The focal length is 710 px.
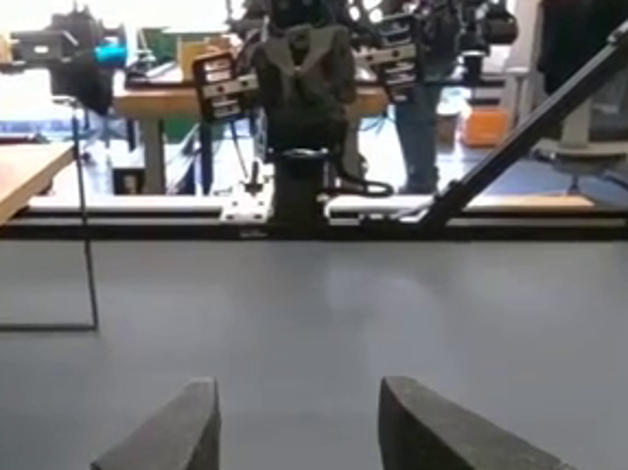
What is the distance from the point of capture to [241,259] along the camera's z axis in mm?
750

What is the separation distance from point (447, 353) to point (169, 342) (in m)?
0.216

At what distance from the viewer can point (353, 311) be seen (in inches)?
24.47

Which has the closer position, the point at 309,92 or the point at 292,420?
the point at 292,420

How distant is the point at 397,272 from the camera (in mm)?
716

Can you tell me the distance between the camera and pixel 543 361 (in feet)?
1.750

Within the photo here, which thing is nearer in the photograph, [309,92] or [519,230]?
[309,92]

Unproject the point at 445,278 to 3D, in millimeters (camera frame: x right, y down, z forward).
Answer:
(124, 44, 703)

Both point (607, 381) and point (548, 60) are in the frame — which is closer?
point (607, 381)

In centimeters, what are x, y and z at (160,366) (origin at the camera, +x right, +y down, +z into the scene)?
(-11.5, 9.8, 51.4)

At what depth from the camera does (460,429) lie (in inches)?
3.38

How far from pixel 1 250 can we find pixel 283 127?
38.2 cm

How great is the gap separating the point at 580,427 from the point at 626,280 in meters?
0.292

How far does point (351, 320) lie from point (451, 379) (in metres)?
0.120

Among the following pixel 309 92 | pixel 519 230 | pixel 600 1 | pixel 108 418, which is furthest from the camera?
pixel 600 1

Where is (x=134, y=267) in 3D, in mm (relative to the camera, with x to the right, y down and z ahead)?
(-189, 35, 725)

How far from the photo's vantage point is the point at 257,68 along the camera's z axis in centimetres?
62.3

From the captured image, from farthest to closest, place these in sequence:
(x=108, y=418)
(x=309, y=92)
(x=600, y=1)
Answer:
(x=600, y=1), (x=309, y=92), (x=108, y=418)

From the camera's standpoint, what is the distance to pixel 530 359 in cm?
53.7

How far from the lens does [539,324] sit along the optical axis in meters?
0.600

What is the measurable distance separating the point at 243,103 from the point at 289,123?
4.4cm

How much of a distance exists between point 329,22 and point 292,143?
122 mm

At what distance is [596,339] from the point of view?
57.4 cm
